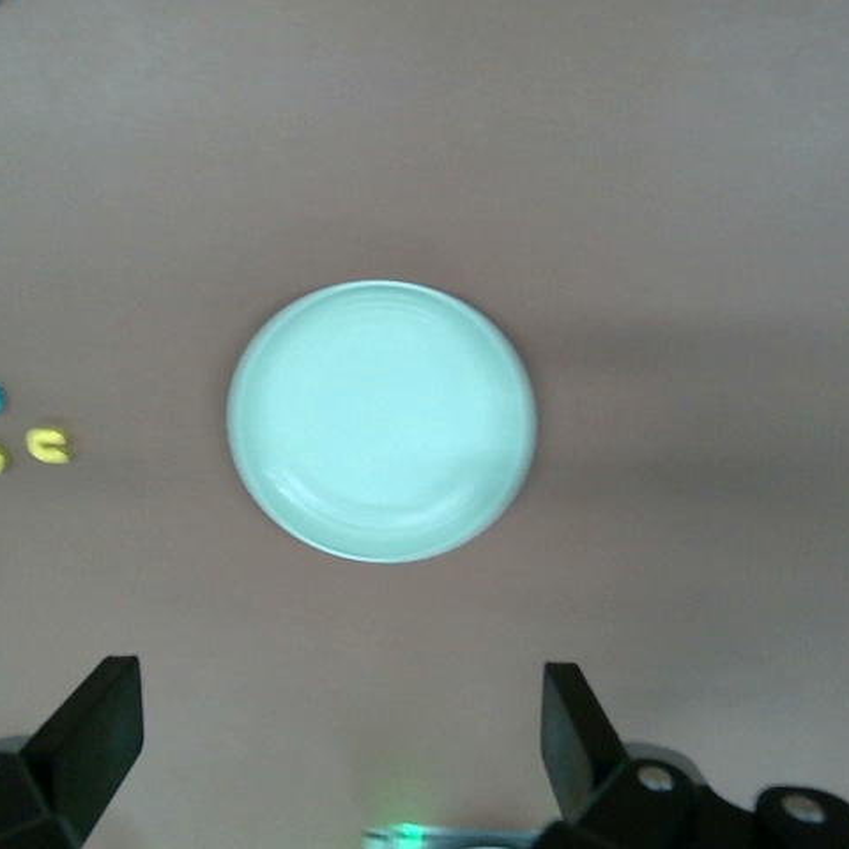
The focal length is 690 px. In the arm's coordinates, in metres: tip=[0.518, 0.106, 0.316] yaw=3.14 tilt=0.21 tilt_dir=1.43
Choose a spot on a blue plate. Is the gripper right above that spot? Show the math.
Blue plate: pixel (382, 402)
Spot straight below the gripper: (385, 368)
Offset right in the picture ≈ -0.002 m
Offset up in the picture ≈ -0.024 m
Picture right, in the arm's axes = (cos(yaw), sin(yaw)) = (cos(3.14), sin(3.14)) = (-1.000, 0.002)
Picture up, in the arm's axes = (-sin(yaw), cos(yaw)) = (-0.002, -1.000)
Move = offset right * picture right + offset up * picture up = -0.002 * (-1.000, 0.002) + (-0.024) * (-0.002, -1.000) = (0.002, 0.024) m
Goal = tip + move = (0.518, 0.106) + (0.002, 0.024) = (0.520, 0.130) m
Distance to move = sqrt(0.002^2 + 0.024^2) = 0.024 m
Lined up (within 0.02 m)? 0.024 >= 0.02, so no
